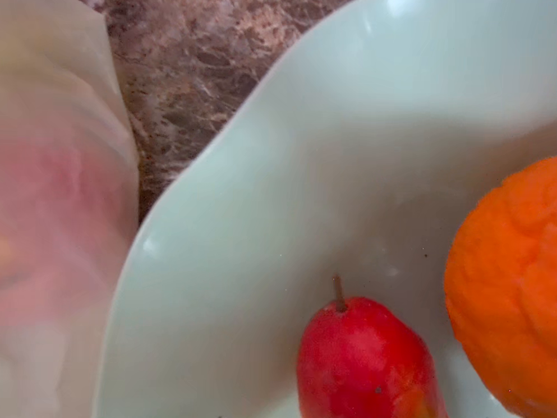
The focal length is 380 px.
Between the pale green wavy dish near 344,110 and the spot at 257,357, the one closer to the camera is the pale green wavy dish near 344,110.
From the viewpoint, the spot at 382,278 is farther than the spot at 206,285 by approximately 0.9 inches.
Straight-line distance, the red-yellow oval fruit near 373,402 to the pale green wavy dish near 344,110: 2.8 inches.
The red-yellow oval fruit near 373,402 lies at roughly 3.7 inches from the camera.
